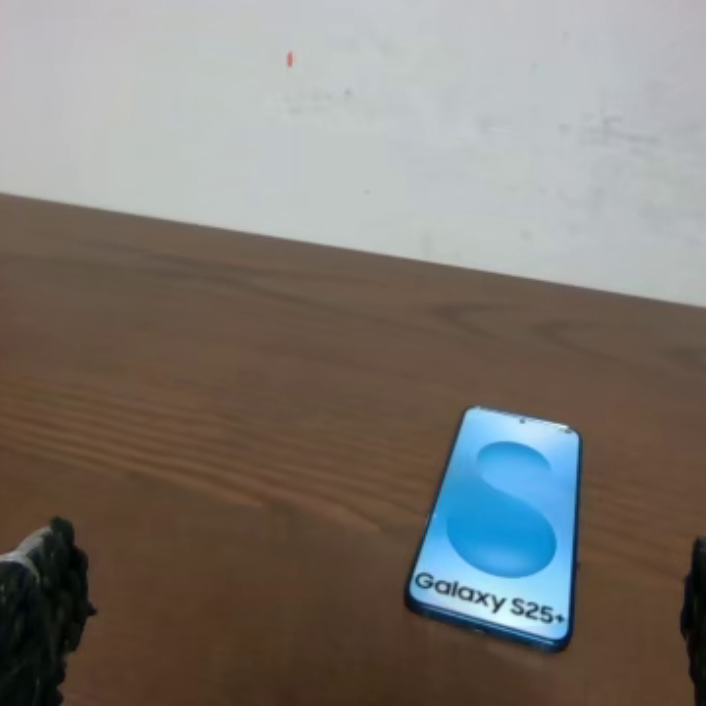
In reality, the phone is 7.3 centimeters wide.
